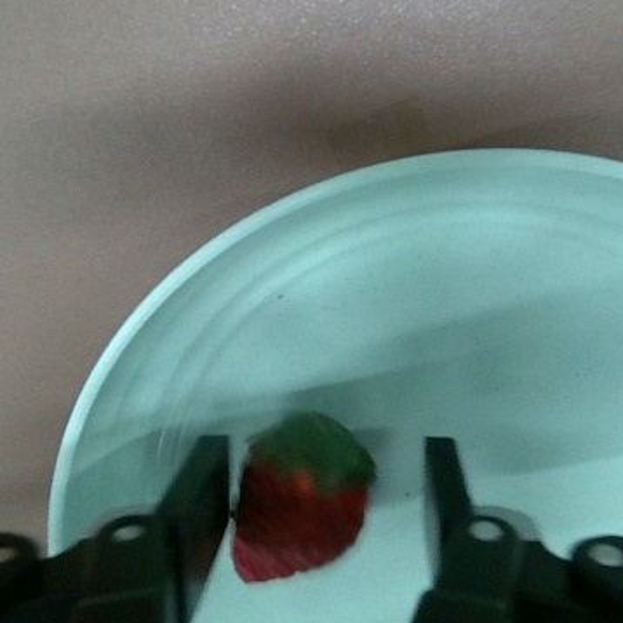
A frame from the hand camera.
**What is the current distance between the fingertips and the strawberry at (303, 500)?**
Approx. 26 mm.

